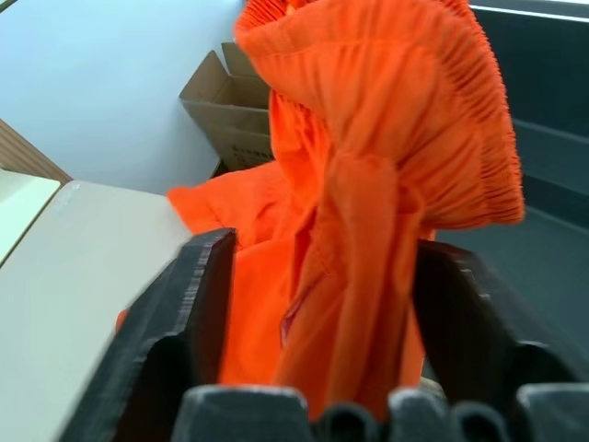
[request] Determine whether the point at (231, 249) is located at a distance greater than 60 mm from the camera. Reply YES or NO.
[reply] YES
[request] Say the depth of the point at (439, 152). Use millimeters. Tell me briefly.
[reply] 78 mm.
[request] The point at (333, 281) is how far from the camera, in millimeters? Tell me briefly.
[reply] Its depth is about 85 mm.
[request] The point at (432, 103) is how far from the camera, in millimeters? Tell me briefly.
[reply] I'd say 73 mm.
[request] What's the distance to the point at (443, 31) from the camera position, in millimeters? Tell me briefly.
[reply] Approximately 67 mm.
[request] is the camera less than 100 mm away from the point at (390, 386)
Reply YES or NO.
[reply] YES
